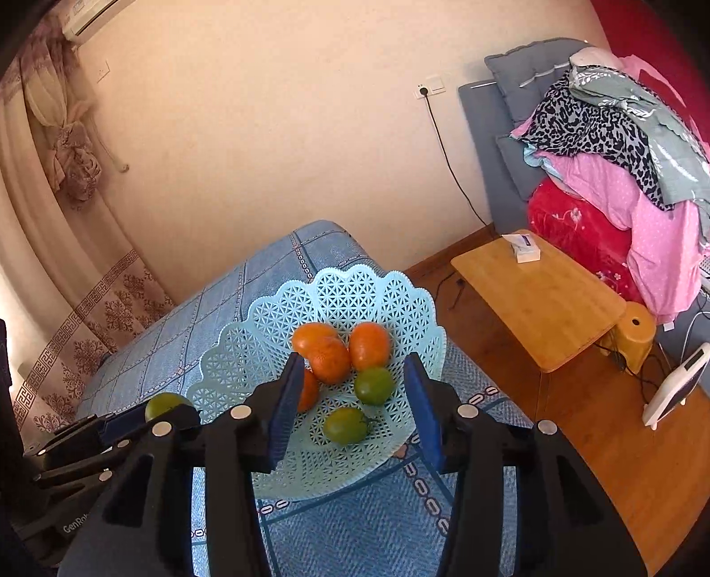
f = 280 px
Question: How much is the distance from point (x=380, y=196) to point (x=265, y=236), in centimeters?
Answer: 55.0 centimeters

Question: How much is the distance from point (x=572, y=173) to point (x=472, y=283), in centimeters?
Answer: 63.3 centimeters

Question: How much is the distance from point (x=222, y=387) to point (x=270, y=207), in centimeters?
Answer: 101.4 centimeters

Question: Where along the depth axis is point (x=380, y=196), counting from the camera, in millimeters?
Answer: 1214 millimeters

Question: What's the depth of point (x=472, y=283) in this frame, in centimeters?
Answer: 87.3 centimeters

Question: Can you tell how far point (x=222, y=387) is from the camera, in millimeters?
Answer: 221 millimeters

